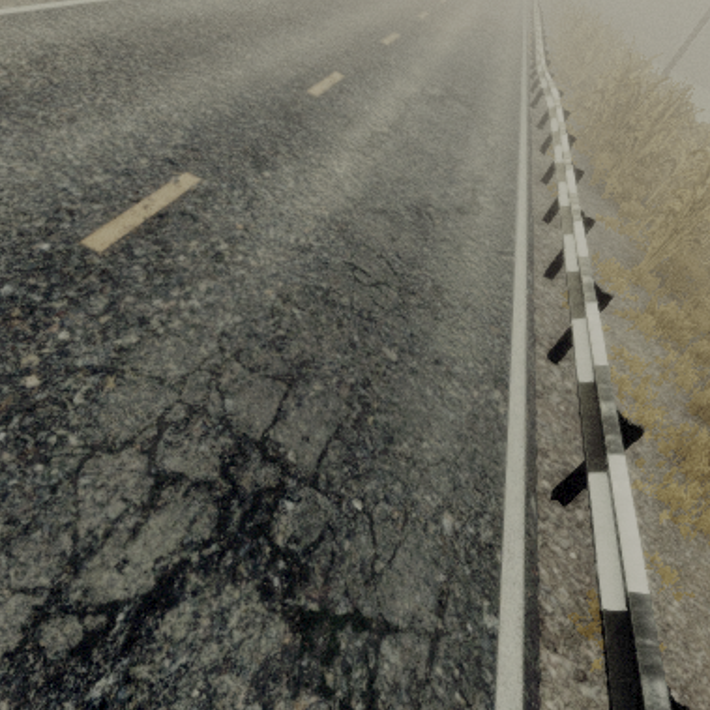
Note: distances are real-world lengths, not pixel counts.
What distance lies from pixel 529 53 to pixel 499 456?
23.5 m

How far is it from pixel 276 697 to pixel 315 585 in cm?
61

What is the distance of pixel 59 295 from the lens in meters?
3.88

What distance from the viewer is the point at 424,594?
346 cm

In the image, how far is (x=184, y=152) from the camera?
6.11m

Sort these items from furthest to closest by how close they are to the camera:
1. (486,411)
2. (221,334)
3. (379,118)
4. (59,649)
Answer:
1. (379,118)
2. (486,411)
3. (221,334)
4. (59,649)

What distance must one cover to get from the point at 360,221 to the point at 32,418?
14.0 ft

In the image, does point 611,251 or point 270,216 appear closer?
point 270,216

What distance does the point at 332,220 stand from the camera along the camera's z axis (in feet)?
20.7

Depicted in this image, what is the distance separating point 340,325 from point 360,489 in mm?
1639

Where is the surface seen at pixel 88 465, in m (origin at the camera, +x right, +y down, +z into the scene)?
(-1.42, 0.59, 3.08)

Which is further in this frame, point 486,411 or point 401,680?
point 486,411

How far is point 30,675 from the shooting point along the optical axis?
2.30 meters

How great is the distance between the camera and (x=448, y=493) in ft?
13.6

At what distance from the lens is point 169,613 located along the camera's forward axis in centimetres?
272

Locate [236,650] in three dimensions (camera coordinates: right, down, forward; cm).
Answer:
(-56, 138, 274)

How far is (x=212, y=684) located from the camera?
8.51ft

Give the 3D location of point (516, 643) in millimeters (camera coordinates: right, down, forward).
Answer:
(918, 1669, 3524)

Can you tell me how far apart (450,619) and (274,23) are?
455 inches

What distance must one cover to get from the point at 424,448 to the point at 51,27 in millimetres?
7212

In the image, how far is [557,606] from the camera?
13.1 feet

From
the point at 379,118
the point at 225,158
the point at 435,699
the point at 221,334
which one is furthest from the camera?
the point at 379,118

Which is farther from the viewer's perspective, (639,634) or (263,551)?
(263,551)
